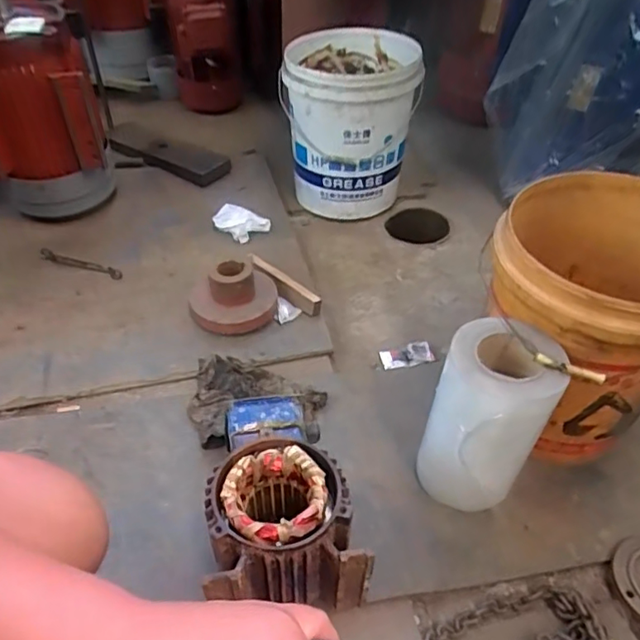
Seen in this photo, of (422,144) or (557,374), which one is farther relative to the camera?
(422,144)

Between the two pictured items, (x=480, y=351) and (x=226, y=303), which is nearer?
(x=480, y=351)

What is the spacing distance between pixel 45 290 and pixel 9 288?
8.7 centimetres

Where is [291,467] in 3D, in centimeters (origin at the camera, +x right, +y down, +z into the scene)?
(-3.4, 17.2, 64.0)

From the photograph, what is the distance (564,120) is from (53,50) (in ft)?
3.279

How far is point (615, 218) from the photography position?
869mm

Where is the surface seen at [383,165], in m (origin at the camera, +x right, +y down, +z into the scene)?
(0.131, -0.320, 1.252)

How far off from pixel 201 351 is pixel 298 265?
322 mm

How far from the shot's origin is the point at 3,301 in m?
1.125

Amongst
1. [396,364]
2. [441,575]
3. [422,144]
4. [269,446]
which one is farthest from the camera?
[422,144]

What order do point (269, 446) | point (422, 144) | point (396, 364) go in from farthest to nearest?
point (422, 144)
point (396, 364)
point (269, 446)

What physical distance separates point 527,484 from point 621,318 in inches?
11.75

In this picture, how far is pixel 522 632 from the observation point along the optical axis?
0.684m

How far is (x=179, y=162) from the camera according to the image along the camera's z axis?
1.460m

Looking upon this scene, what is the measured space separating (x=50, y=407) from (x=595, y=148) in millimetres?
1119

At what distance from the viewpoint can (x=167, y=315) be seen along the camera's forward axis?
108.7 cm

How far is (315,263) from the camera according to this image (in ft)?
4.059

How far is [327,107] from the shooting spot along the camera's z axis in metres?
1.141

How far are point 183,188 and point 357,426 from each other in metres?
0.830

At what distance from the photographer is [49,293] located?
115.1 centimetres

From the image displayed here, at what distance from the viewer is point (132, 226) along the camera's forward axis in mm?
1280

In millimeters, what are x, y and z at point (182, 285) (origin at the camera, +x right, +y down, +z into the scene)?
(-273, -64, 1118)

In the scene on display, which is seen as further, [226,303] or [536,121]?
[536,121]
